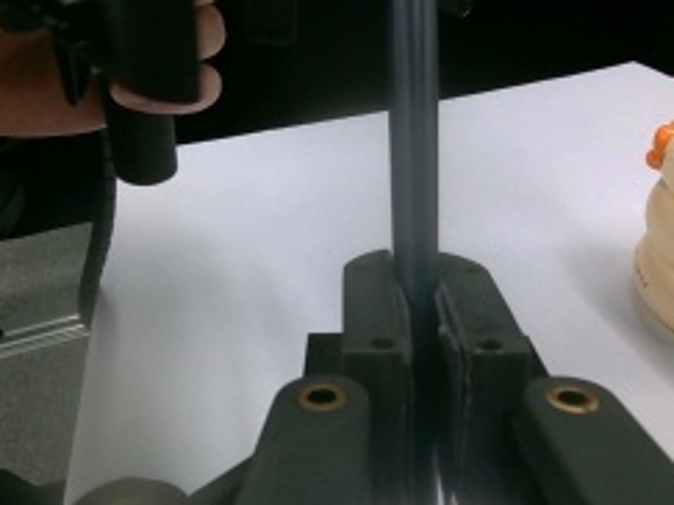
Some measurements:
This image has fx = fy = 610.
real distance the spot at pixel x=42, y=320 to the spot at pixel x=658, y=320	59.5 inches.
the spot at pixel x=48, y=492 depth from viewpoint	16.5 inches.
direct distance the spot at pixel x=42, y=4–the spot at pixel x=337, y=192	12.6 inches.
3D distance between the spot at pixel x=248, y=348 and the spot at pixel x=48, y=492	8.6 inches.
